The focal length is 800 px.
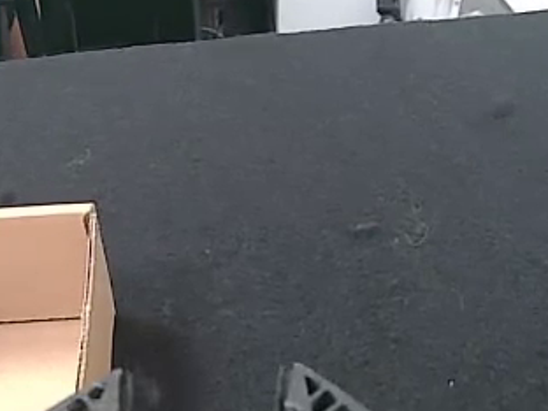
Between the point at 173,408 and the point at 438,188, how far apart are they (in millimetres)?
151

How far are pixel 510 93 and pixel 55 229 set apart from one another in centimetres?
23.6

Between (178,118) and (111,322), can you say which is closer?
(111,322)

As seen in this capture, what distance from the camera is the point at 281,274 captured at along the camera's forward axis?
0.305 m

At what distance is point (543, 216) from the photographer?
1.072 ft

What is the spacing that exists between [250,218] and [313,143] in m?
0.059

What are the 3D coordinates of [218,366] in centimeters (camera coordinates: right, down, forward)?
(-1.9, 5.5, 27.0)

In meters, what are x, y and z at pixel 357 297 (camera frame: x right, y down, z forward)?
(0.030, 0.034, 0.295)

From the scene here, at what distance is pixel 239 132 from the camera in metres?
0.380

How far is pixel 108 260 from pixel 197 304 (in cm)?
4.5

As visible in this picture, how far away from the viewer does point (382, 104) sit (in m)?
0.394

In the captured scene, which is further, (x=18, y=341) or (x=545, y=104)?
(x=545, y=104)

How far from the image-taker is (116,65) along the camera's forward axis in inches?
17.14

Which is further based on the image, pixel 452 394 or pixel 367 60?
pixel 367 60

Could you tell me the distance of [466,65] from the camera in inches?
16.45

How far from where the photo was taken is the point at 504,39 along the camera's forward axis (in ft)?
1.432

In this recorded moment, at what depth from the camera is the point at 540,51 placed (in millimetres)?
425

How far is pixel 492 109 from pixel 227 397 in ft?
0.661

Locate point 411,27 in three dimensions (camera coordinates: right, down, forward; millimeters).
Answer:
(74, -96, 452)

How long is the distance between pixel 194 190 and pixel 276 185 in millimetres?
36

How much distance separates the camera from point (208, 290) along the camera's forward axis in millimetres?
299
